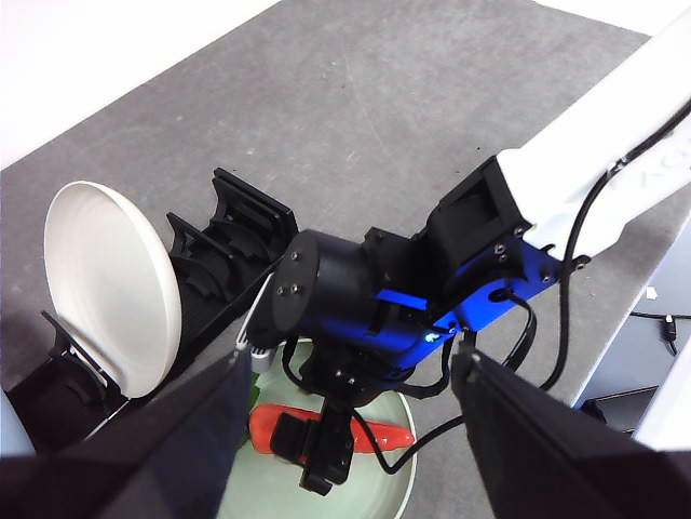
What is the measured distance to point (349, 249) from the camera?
277 mm

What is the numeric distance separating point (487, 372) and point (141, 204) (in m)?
0.614

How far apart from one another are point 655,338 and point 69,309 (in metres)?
1.301

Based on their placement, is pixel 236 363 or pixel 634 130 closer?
pixel 236 363

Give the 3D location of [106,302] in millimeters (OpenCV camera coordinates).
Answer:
(-245, 42, 489)

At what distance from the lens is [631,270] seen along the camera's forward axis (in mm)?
517

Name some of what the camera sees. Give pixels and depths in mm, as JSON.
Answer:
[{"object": "rack", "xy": [233, 233], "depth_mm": 566}, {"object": "carrot", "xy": [382, 435], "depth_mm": 408}, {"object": "cream-white plate", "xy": [108, 287], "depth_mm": 483}]

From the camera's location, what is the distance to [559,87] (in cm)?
70.5

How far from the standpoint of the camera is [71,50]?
0.685 metres

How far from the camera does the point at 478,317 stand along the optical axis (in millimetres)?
292

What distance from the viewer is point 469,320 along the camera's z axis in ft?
0.962

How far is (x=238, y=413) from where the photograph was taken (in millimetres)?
116

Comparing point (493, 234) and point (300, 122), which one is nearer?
point (493, 234)

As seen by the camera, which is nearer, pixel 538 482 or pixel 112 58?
pixel 538 482

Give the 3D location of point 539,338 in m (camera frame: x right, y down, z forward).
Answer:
(0.182, 0.077, 0.481)

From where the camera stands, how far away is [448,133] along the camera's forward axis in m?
0.669

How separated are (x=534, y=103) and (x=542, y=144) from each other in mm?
493

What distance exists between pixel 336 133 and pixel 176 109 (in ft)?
0.840
